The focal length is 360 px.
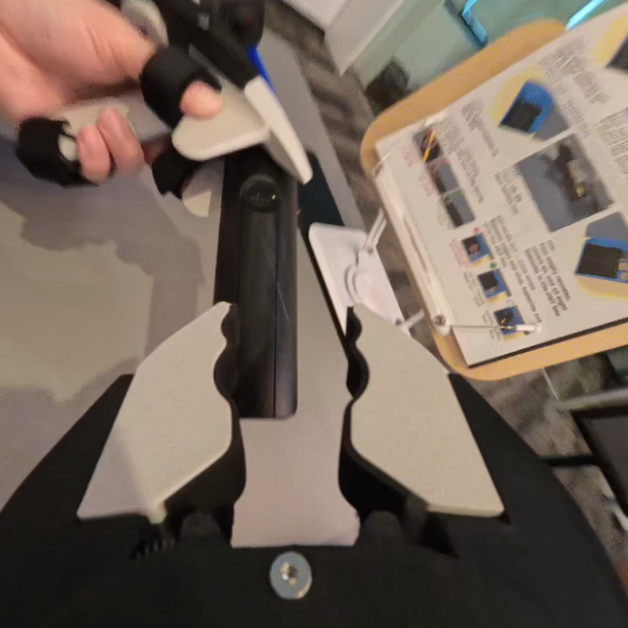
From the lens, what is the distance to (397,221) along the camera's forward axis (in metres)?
0.416

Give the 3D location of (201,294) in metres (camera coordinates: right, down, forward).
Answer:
(-0.118, -0.019, 0.363)

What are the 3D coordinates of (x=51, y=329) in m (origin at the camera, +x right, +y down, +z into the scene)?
(-0.200, 0.012, 0.260)

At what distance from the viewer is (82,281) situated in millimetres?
289

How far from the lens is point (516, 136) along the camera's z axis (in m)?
0.390

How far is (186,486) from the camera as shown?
6.4 cm

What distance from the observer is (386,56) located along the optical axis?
3205 mm

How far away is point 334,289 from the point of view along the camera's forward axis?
51.5cm

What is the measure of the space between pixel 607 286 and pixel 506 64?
0.838 ft

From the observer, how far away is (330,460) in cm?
39.3

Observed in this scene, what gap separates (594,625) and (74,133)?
259mm

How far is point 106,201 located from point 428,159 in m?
0.346

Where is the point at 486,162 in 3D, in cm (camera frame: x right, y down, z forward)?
(18.3, -16.1, 40.0)

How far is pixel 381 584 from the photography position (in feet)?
0.158

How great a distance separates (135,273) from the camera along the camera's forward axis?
32.4 centimetres

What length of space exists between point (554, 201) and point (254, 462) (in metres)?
0.390
